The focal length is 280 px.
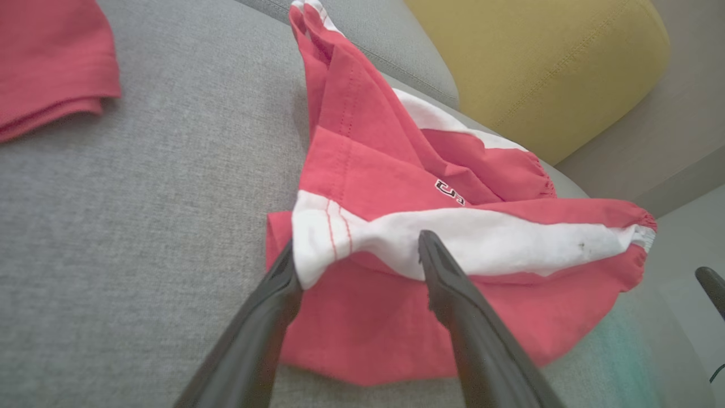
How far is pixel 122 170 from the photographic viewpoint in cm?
10.6

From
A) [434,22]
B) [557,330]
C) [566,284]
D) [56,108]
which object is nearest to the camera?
[56,108]

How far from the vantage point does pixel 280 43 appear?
0.232 m

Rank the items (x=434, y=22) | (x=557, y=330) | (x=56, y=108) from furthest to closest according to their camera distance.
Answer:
(x=434, y=22) > (x=557, y=330) > (x=56, y=108)

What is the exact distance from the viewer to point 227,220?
117 mm

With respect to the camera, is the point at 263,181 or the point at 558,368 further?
the point at 558,368

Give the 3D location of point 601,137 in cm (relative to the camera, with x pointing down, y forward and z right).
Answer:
(-19.9, 67.7, 60.1)

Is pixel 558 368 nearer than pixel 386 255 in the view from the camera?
No

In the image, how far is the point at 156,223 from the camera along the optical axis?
102mm

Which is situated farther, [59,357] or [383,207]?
[383,207]

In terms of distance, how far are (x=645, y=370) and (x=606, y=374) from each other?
10.4 cm

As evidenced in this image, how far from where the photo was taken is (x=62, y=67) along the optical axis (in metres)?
0.097

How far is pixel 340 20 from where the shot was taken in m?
0.458

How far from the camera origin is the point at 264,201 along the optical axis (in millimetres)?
131

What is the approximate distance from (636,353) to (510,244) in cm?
26.9

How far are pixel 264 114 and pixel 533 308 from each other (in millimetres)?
189

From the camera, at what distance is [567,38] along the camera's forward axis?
50.6 cm

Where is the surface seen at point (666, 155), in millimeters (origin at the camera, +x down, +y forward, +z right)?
(-131, 564, 657)

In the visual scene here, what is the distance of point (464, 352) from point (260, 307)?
0.053 m

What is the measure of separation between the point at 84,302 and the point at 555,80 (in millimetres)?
719

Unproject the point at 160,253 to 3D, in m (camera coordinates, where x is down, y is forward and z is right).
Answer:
(0.013, 0.098, -0.073)

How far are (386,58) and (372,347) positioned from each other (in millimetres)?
524

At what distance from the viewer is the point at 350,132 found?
143 millimetres
